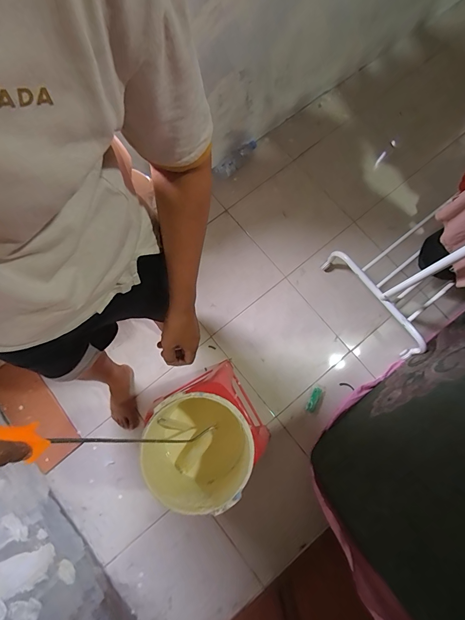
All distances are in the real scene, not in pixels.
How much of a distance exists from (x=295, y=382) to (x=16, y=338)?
1.043 meters

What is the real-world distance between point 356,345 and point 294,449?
18.89 inches

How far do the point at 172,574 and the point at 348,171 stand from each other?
5.906 feet

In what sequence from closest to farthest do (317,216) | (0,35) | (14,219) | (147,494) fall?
(0,35) < (14,219) < (147,494) < (317,216)

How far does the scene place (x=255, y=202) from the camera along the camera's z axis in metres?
1.431

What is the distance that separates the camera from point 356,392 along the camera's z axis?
4.012 ft

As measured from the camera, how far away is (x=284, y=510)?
3.695 feet

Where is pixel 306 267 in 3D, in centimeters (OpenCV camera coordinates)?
(31.6, -18.1, 134.8)

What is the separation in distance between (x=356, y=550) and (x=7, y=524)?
0.950 metres

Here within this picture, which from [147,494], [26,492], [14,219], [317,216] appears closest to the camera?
[14,219]

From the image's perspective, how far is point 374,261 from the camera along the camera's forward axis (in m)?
1.360

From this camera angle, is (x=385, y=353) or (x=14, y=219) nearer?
(x=14, y=219)

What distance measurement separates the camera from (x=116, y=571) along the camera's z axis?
109.8 cm

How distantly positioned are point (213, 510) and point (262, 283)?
0.906m

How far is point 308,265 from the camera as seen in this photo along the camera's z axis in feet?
4.430

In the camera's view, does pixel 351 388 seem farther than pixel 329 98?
No

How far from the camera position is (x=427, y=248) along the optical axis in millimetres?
1159

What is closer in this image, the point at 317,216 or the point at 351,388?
the point at 351,388

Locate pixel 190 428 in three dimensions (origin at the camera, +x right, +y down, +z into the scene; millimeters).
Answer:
(-97, 273, 726)

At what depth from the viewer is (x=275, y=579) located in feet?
3.385

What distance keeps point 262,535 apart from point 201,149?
1.227 m

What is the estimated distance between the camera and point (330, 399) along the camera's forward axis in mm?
1229

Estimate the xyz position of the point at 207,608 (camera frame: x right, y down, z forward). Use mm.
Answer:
(-85, 1011, 1074)
